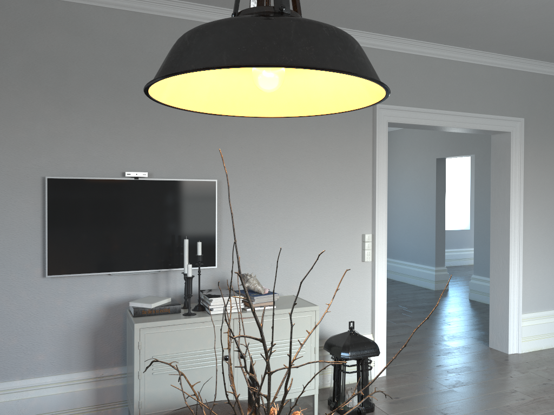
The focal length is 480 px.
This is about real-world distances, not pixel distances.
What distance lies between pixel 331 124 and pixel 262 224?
3.13 ft

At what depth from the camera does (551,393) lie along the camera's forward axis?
11.7 feet

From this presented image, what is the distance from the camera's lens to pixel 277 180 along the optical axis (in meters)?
3.52

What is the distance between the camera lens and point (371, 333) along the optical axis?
3.87 meters

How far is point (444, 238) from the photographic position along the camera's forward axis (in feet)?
25.1

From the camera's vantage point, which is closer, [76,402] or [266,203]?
[76,402]

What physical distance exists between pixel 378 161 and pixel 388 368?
5.78 feet

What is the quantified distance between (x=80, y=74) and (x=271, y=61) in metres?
2.58

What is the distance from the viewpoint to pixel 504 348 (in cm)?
451

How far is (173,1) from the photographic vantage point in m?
3.12

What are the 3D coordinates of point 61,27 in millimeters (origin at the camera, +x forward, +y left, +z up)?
(2931, 1314, 1080)

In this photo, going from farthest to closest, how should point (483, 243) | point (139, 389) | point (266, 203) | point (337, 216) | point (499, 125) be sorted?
point (483, 243) → point (499, 125) → point (337, 216) → point (266, 203) → point (139, 389)

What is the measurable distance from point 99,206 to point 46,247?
1.26 ft

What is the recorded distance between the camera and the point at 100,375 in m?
3.03

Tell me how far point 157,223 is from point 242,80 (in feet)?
6.93

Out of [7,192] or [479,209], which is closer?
[7,192]

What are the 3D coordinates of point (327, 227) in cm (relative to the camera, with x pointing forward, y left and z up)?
(369, -39, -18)

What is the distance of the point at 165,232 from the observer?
3162 millimetres

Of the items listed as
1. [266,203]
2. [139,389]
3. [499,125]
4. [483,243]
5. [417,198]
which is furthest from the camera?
[417,198]

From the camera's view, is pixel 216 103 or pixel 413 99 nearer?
pixel 216 103

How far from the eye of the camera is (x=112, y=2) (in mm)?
3020

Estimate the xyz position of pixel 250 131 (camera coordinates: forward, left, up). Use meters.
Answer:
(3.43, 0.19, 0.52)

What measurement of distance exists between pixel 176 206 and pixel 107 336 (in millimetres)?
942
